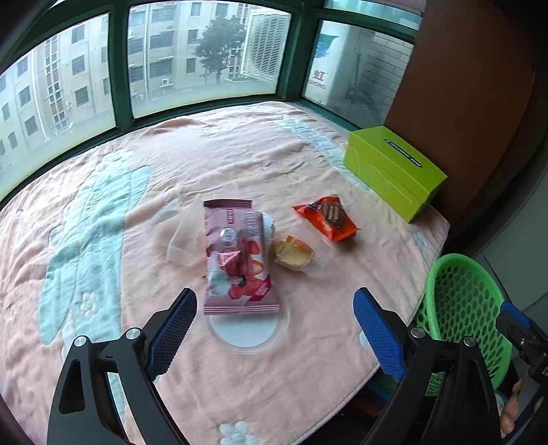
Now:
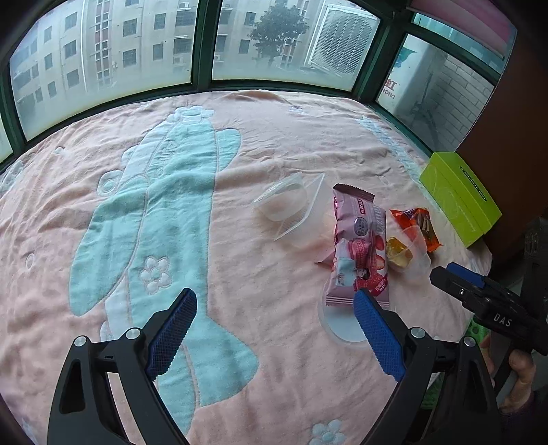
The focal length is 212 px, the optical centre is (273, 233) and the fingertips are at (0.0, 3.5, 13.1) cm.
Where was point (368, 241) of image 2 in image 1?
[237, 249]
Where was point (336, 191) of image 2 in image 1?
[206, 208]
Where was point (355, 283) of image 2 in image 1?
[230, 291]
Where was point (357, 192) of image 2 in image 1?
[229, 203]
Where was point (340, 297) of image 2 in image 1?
[218, 306]
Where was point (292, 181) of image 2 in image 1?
[165, 210]
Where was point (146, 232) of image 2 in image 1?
[81, 273]
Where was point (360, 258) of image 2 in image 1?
[230, 266]
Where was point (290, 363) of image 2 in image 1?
[185, 367]
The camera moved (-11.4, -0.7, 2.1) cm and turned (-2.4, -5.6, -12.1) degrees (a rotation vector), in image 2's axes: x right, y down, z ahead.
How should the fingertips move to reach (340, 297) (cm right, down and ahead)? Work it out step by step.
Match in image 1: (218, 306)
Lens distortion: too large to triangulate
Depth ~ 18.7 cm
Right of the camera ~ 6.4 cm
Down from the camera ~ 6.1 cm
From the fingertips = (right, down, depth) - fingertips = (6.4, 6.1, 18.7) - (0.0, 3.5, 13.1) = (6.4, 2.6, 5.6) cm
Between the fingers? no
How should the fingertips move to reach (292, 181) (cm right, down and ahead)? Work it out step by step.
Match in image 1: (165, 210)
Lens distortion: too large to triangulate
Depth ~ 21.6 cm
Right of the camera = (x - centre x) * depth / focal length = (292 - 273) * 21.6 / 212 = 1.9 cm
Down from the camera = (y - centre y) * depth / focal length = (181 - 233) * 21.6 / 212 = -5.3 cm
From the fingertips = (right, down, depth) - fingertips = (1.9, -5.3, 21.6) - (0.0, 3.5, 13.1) = (1.9, -8.8, 8.5) cm
Between the fingers? no
